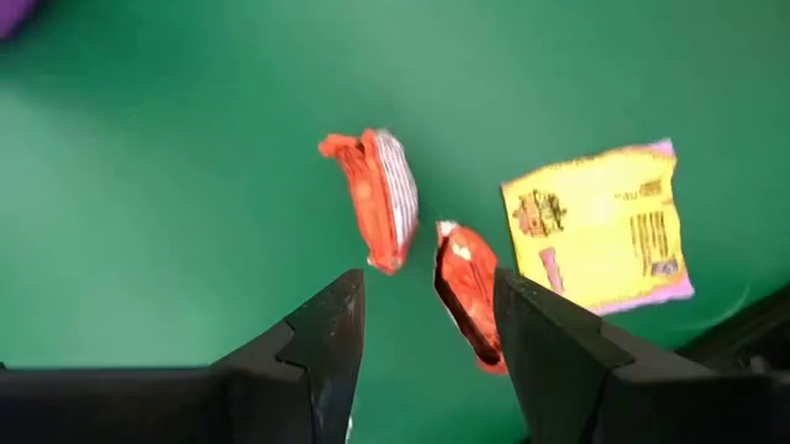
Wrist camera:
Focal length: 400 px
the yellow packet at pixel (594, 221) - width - 0.076 m
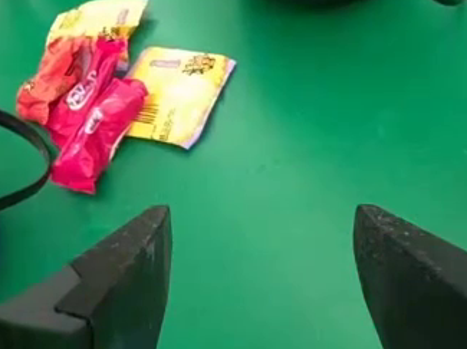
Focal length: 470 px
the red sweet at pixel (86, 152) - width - 0.026 m
